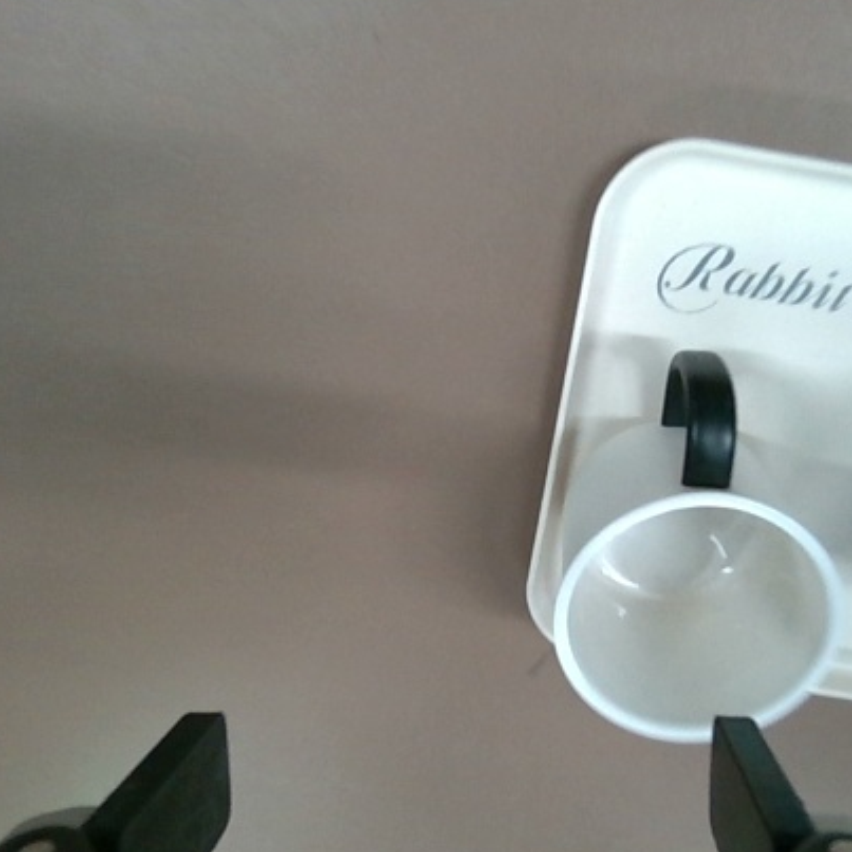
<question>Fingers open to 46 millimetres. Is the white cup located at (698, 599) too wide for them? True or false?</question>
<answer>true</answer>
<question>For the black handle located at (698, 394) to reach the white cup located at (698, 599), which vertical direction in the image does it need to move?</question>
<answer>down</answer>
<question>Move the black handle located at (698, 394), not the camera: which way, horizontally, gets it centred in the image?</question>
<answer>left</answer>
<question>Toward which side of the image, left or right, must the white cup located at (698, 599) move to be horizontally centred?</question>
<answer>left</answer>
